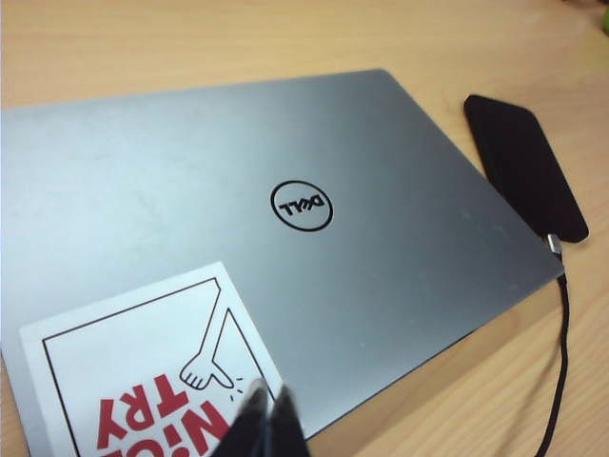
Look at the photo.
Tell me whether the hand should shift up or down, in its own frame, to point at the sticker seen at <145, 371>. down
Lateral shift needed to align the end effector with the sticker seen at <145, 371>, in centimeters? left: 6.3
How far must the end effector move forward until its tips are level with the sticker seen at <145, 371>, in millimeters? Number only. 67
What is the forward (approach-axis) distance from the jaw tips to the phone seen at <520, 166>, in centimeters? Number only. 29.8
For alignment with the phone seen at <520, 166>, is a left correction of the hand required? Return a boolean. false
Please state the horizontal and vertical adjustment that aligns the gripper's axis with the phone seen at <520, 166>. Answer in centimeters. right: 18.9; down: 5.7
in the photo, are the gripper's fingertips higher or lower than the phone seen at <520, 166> lower
